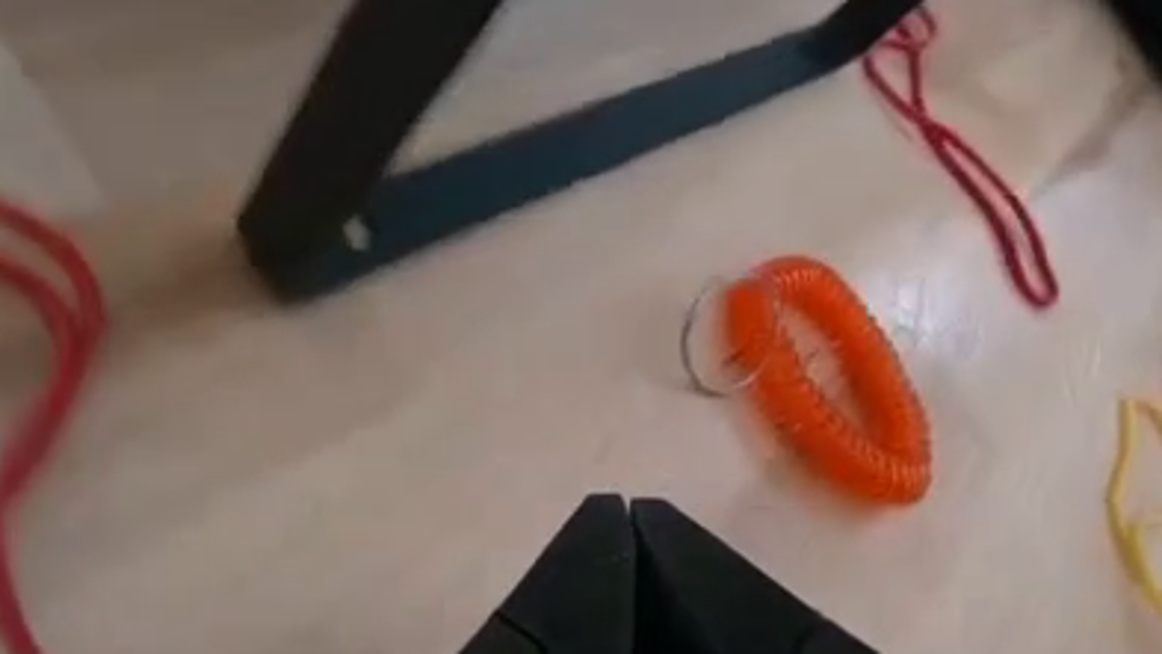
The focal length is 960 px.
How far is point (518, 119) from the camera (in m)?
0.193
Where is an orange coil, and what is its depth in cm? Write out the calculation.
Pixel: (867, 457)
Edge pixels: (754, 270), (908, 501)
Size in pixels = sqrt((908 - 754)^2 + (501 - 270)^2) = 278 px
Real size ≈ 5.8 cm
Depth = focal length * real size / size in pixels = 960 * 5.8 / 278 = 20.0 cm
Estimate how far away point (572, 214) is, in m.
0.190
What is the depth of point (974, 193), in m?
0.297
